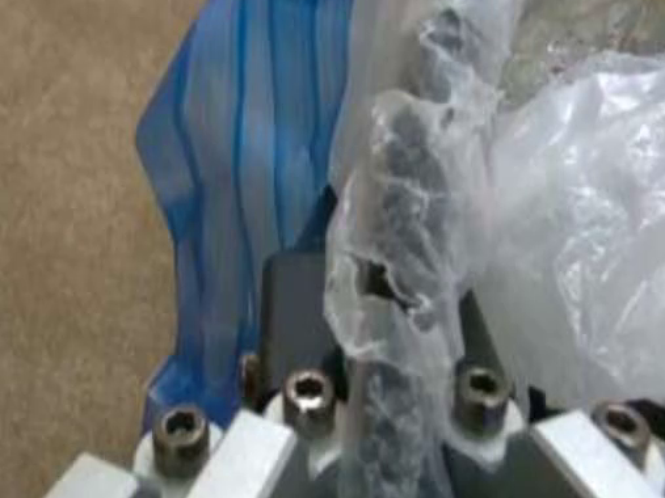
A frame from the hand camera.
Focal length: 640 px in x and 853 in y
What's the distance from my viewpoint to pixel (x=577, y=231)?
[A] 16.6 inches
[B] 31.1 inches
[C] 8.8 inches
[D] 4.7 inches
[D] 4.7 inches
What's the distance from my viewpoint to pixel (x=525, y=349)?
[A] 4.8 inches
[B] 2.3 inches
[A] 4.8 inches
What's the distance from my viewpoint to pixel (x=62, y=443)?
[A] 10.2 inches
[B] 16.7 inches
[B] 16.7 inches
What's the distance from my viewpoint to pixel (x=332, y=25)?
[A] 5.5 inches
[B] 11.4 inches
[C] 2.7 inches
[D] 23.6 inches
[A] 5.5 inches
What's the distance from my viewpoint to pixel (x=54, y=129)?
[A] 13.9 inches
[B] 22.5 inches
[B] 22.5 inches
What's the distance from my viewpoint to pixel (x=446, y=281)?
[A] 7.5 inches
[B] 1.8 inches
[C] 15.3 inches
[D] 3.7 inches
[D] 3.7 inches
